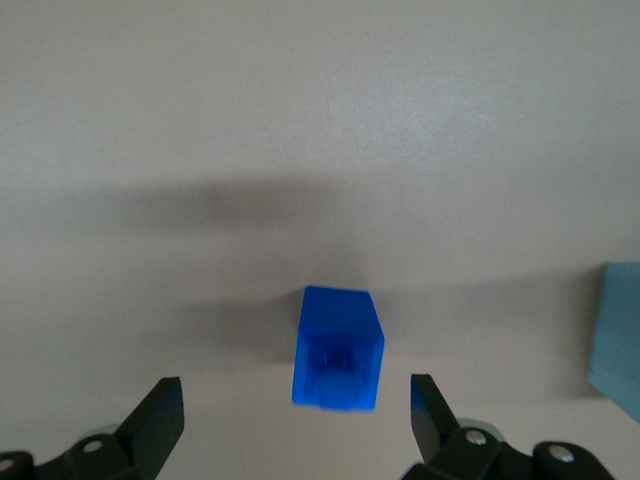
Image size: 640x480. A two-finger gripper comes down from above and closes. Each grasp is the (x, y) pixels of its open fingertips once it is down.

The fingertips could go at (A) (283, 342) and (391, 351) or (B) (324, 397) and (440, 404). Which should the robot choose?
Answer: A

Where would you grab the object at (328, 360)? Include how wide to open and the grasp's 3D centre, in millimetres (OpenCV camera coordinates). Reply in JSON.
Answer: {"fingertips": [[277, 350], [397, 358]], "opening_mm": 67, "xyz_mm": [7, 64, 215]}

